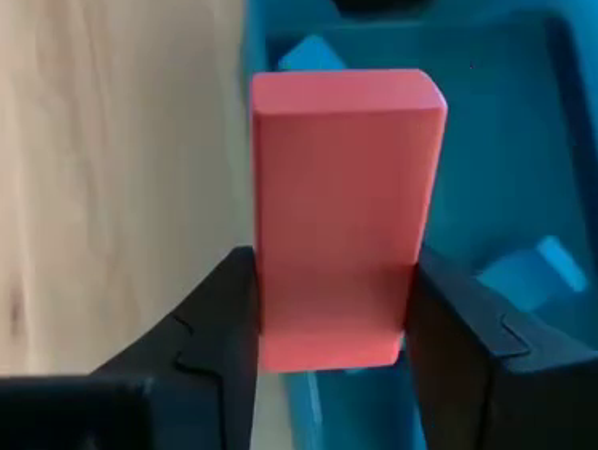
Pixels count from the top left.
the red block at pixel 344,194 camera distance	81 mm
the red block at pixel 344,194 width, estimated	28 mm
